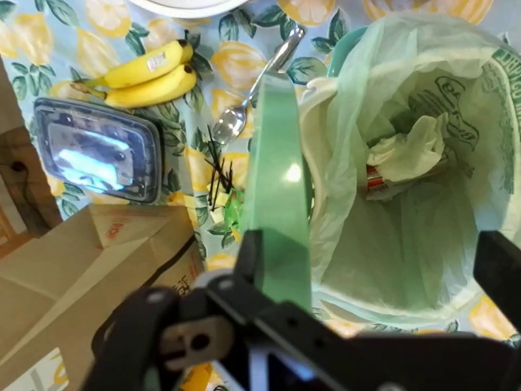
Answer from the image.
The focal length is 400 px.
The spoon at 228,126 has a depth from the camera of 597 mm.
The physical width of the lid at 97,142 comes out to 204 mm.
Straight-line distance, the spoon at 228,126 to the lid at 97,142: 205 mm.
